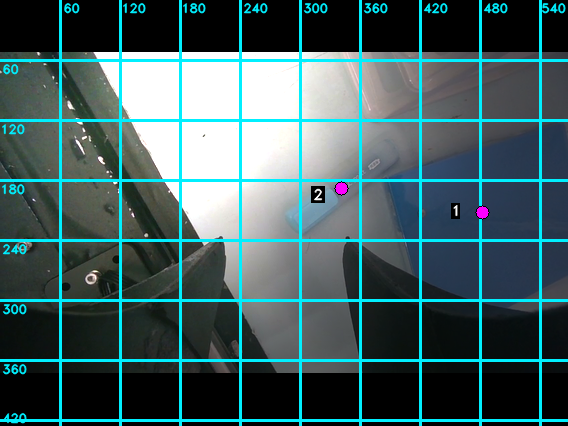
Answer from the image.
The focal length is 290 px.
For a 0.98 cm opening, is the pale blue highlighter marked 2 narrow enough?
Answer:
No.
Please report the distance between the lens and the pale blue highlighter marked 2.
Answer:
24.9 cm.
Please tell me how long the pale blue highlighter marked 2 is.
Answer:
12.0 cm.
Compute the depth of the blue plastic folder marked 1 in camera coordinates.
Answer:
27.6 cm.
